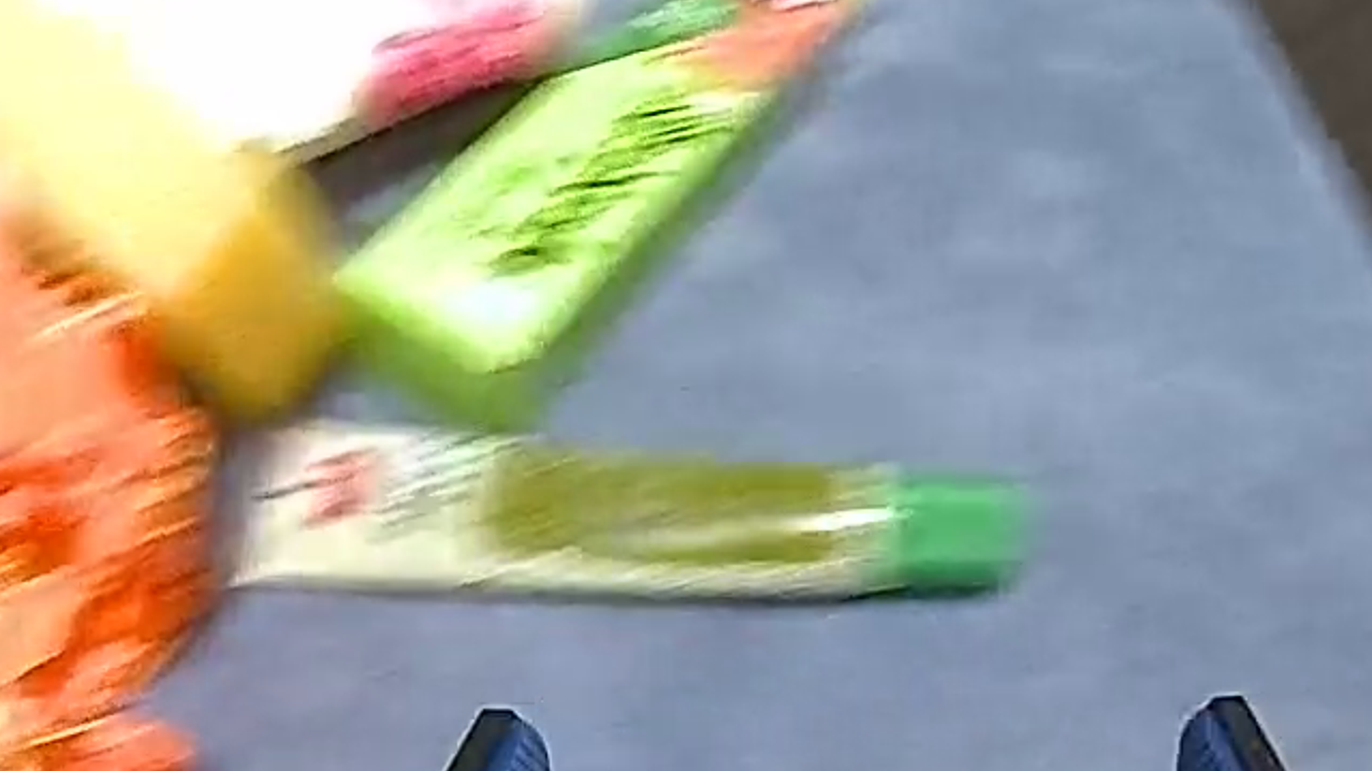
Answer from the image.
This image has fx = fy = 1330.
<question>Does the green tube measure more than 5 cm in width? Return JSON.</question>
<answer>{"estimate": false}</answer>
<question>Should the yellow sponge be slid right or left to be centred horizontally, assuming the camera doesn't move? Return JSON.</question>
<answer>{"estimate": "right"}</answer>
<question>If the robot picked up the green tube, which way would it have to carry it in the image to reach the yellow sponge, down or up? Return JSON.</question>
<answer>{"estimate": "up"}</answer>
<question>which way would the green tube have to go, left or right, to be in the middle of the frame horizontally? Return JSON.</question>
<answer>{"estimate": "right"}</answer>
